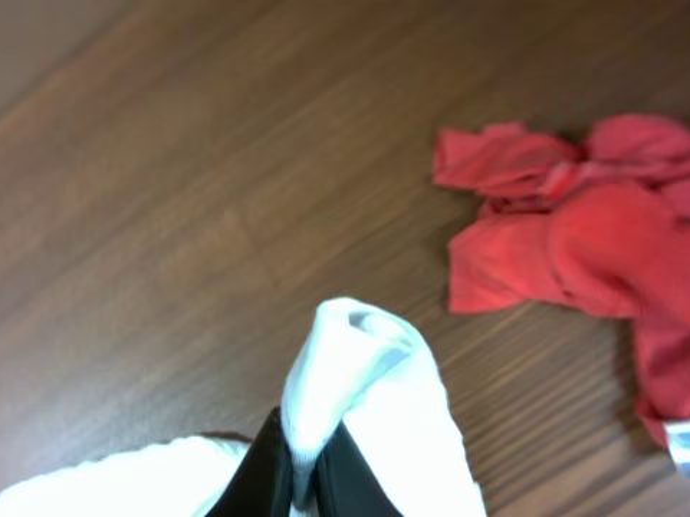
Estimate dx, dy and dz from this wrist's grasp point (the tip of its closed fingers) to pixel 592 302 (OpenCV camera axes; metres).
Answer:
(0.176, -0.005, 0.235)

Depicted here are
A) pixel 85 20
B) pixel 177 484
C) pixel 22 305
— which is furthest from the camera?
pixel 85 20

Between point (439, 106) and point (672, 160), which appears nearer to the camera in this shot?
point (672, 160)

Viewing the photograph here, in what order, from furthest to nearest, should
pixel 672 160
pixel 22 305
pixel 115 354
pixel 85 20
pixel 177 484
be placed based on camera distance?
pixel 85 20
pixel 22 305
pixel 115 354
pixel 177 484
pixel 672 160

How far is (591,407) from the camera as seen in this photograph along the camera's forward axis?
34.0 centimetres

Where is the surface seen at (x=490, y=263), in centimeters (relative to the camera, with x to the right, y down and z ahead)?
(10.4, 0.4, 34.4)

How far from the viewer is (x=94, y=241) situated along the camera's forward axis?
447mm

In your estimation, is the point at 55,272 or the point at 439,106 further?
the point at 55,272

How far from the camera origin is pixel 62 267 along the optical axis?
44.8cm

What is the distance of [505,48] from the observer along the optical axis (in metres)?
0.41

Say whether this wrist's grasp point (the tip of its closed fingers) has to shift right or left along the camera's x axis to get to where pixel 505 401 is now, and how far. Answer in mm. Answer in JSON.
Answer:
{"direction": "right", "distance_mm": 124}

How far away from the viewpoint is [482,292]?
363 mm

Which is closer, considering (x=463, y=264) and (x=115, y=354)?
(x=463, y=264)

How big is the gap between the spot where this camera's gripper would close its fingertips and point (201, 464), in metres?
0.34

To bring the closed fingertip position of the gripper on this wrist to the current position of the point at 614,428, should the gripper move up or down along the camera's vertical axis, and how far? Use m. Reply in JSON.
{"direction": "down", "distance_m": 0.083}

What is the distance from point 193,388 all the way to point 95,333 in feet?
0.38

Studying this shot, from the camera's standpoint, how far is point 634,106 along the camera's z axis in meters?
0.38

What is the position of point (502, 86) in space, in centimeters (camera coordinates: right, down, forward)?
(13.2, -14.5, 40.2)

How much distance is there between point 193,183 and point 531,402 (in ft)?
1.13

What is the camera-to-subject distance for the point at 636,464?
328 mm

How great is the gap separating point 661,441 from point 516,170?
0.669 ft

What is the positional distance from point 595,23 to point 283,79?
0.890 ft

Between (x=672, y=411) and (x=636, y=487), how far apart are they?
6.0 centimetres

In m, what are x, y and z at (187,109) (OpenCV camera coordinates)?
(-0.159, -0.150, 0.458)

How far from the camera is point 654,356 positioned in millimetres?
325

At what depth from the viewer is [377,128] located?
415 millimetres

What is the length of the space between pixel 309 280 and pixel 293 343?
5.5cm
